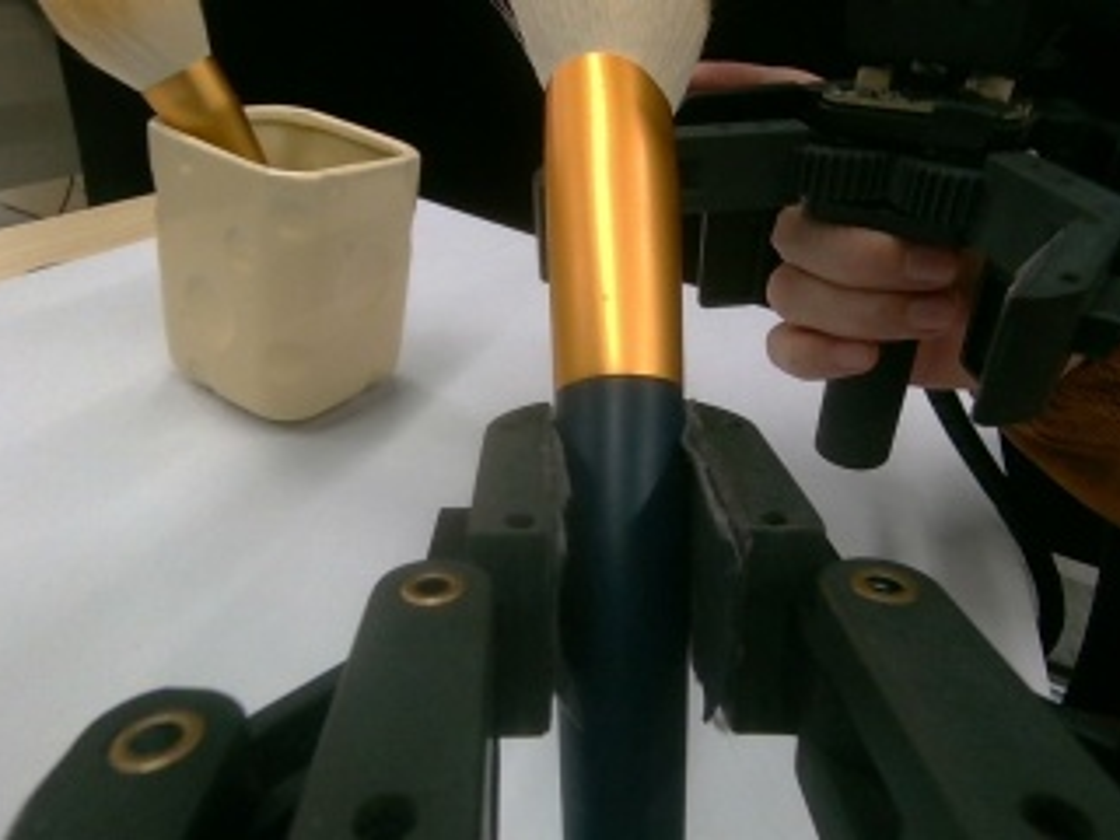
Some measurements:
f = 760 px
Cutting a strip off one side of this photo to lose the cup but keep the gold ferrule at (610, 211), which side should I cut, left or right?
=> left
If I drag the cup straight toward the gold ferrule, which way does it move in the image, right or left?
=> right
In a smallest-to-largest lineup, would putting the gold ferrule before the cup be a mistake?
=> no
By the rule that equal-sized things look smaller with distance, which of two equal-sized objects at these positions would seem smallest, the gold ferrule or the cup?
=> the cup
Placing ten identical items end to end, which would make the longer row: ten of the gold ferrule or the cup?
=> the cup
